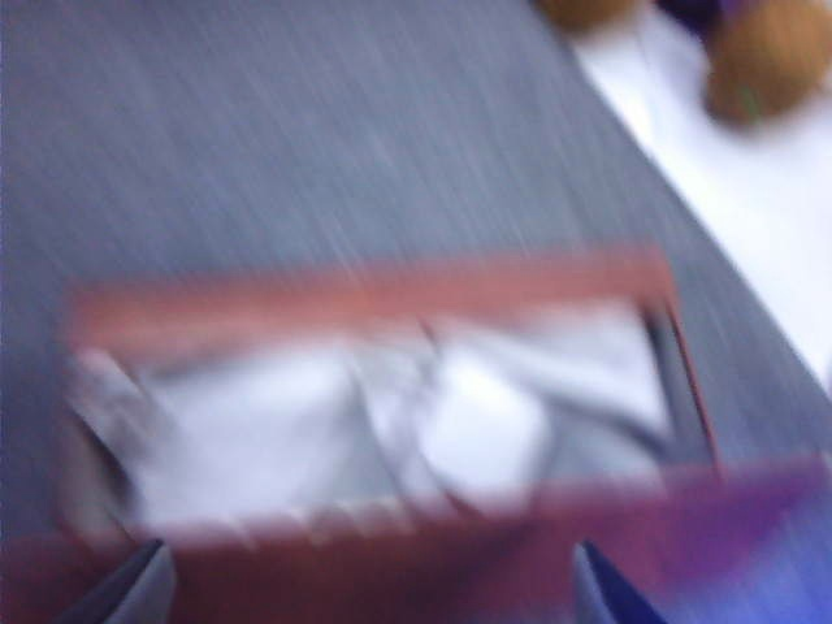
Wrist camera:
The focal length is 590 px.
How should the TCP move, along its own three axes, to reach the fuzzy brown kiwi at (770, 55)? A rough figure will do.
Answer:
right 17cm; up 5cm; forward 24cm
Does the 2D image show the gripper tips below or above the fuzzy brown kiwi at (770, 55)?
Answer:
below
